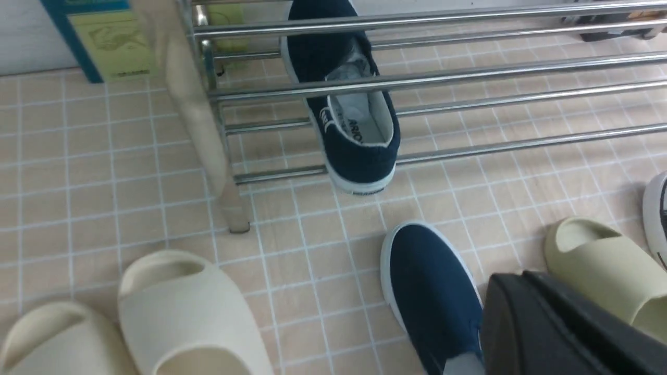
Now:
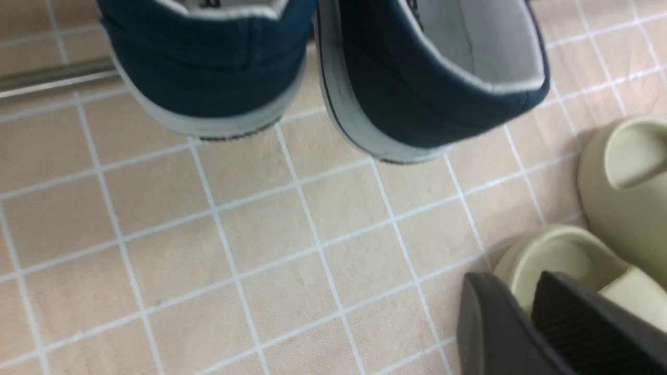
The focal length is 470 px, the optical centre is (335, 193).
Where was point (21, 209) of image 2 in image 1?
[265, 228]
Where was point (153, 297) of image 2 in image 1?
[317, 275]
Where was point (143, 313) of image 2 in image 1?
[313, 281]
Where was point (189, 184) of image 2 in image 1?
[337, 227]
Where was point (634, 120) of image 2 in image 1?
[575, 218]
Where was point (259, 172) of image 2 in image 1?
[369, 225]
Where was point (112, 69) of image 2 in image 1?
[308, 173]
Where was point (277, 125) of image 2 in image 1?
[379, 204]
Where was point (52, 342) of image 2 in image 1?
[273, 287]
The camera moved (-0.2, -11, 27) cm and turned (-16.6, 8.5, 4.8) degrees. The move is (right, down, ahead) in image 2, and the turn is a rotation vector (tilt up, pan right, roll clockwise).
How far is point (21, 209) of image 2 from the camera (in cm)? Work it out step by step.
Same point in image 1: (265, 228)
Lens distortion: small
Corrected for the turn = (265, 228) rotated by (16.6, -8.5, -4.8) degrees = (187, 98)
Disparity in x = 187 - 21 = 166 px
Pixels from centre = 187 - 335 = -148 px
Depth = (focal length * move right - pixels from centre * move ahead) / disparity = (470 * (-0.2) - (-148) * 27) / 166 = (-94 - (-3996)) / 166 = 3902 / 166 = 23.5 cm
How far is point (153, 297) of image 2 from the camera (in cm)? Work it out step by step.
Same point in image 1: (317, 275)
Lens distortion: small
Corrected for the turn = (317, 275) rotated by (16.6, -8.5, -4.8) degrees = (248, 142)
Disparity in y = 142 - 297 = -155 px
Pixels from centre = 142 - 193 = -51 px
Depth = (focal length * move down - pixels from centre * move ahead) / disparity = (470 * (-11) - (-51) * 27) / (-155) = (-5170 - (-1377)) / (-155) = -3793 / (-155) = 24.5 cm
